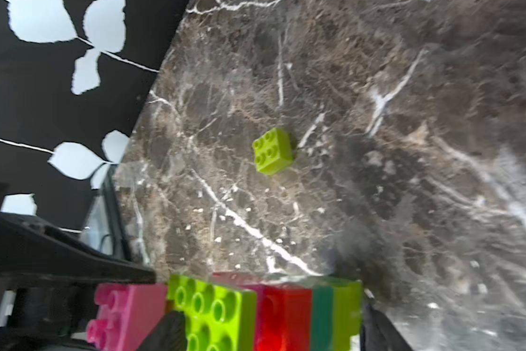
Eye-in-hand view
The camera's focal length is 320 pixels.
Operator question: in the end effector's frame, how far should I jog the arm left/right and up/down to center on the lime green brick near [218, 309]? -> 2.4 cm to the left; 3.7 cm down
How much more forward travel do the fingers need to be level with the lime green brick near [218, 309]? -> About 3.2 cm
